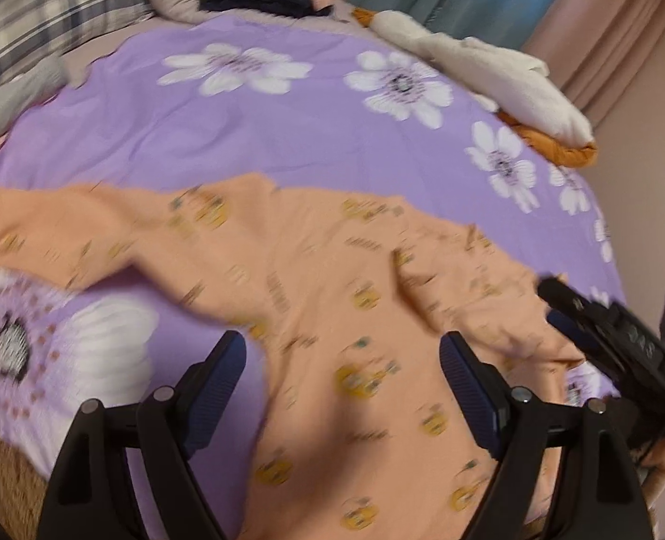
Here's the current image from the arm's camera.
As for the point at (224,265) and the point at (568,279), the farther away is the point at (568,279).
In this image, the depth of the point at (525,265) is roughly 0.359 meters.
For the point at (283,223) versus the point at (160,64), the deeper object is the point at (160,64).
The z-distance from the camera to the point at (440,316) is 0.238 meters.
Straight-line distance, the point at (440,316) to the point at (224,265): 0.179 meters.
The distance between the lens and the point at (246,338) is 0.174 meters.
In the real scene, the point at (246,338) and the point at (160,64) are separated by 0.431 meters, point to point.
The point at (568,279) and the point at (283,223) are 0.514 meters apart.
